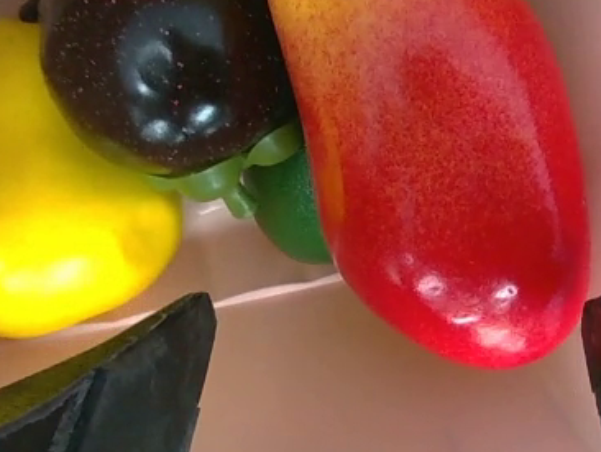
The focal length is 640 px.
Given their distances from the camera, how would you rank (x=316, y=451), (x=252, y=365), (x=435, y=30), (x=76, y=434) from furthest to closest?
(x=252, y=365), (x=316, y=451), (x=435, y=30), (x=76, y=434)

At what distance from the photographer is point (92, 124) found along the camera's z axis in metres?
0.16

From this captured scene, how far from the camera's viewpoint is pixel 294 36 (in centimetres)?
14.6

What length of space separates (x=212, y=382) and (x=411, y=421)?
62 mm

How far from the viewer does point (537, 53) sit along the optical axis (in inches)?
5.48

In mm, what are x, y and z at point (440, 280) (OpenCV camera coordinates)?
(31, 12, 139)

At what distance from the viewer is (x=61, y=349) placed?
0.20 metres

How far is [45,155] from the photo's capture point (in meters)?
0.18

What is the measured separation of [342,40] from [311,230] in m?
0.08

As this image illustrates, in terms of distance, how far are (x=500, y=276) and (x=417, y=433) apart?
0.07 m

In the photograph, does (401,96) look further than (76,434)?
Yes

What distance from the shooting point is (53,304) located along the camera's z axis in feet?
0.59

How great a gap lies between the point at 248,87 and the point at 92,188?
54 mm

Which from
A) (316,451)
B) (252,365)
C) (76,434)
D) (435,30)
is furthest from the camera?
(252,365)

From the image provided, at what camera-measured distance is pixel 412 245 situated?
13.9 centimetres

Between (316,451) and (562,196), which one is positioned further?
(316,451)

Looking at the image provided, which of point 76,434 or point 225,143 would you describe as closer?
point 76,434

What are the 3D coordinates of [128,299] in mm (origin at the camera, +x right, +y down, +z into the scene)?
(-49, 22, 196)

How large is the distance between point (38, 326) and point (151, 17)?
8.9 centimetres

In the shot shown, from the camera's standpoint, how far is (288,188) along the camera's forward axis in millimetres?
198

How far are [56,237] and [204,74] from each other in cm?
6.1

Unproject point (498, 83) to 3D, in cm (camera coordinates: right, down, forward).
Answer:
(4.3, -3.1, 13.5)

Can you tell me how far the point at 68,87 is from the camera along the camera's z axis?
15.6 centimetres
